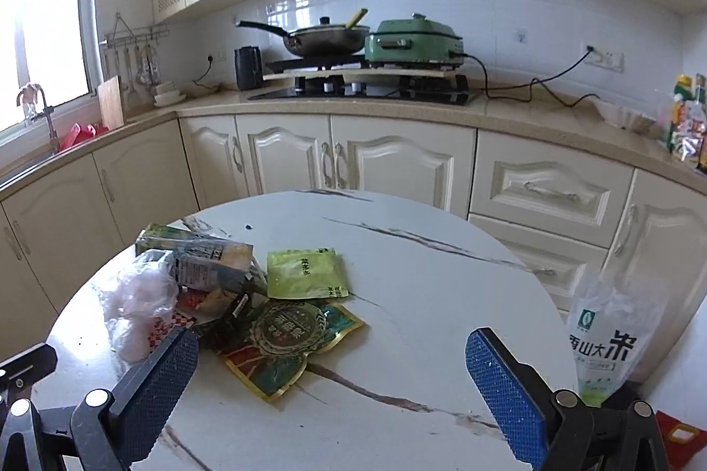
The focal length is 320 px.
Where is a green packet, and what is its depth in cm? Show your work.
Location: (296, 274)
Edge pixels: (267, 275), (341, 272)
Apparent size = √((341 - 267)² + (275 - 272)²) = 74 px
Physical size ≈ 7.6 cm
Depth = focal length × physical size / apparent size = 320 × 7.6 / 74 = 32.9 cm
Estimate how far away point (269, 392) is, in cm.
22.1
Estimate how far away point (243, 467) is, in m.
0.169
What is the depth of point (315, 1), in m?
1.197
